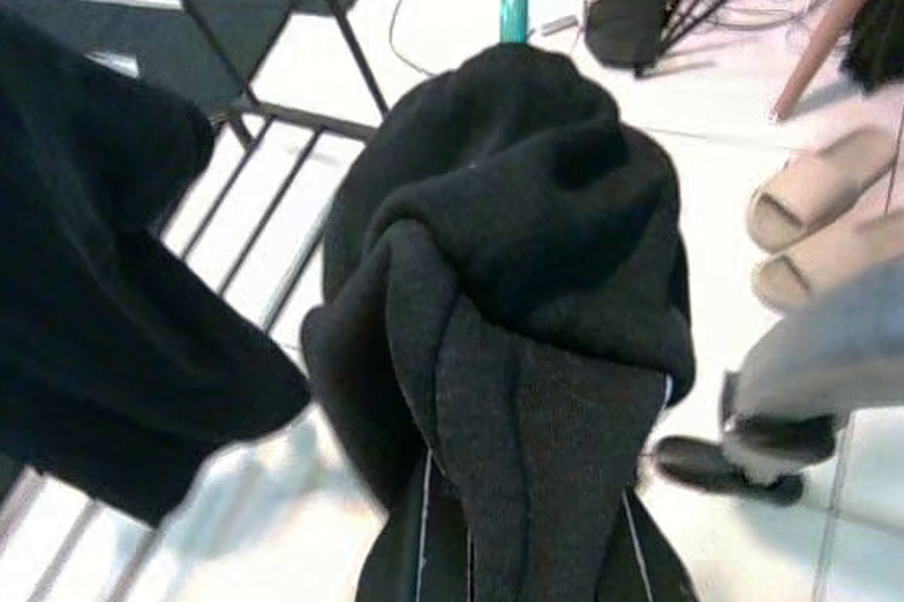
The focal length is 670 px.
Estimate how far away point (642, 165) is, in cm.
11.7
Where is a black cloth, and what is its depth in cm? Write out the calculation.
Location: (499, 329)
Endpoints: (305, 348), (648, 427)
Size in the image = sqrt((648 - 305)**2 + (427 - 348)**2) = 352 px
Physical size ~ 5.3 cm
Depth = focal length * physical size / size in the image = 670 * 5.3 / 352 = 10.1 cm
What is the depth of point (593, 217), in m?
0.103
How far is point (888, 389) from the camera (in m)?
0.420
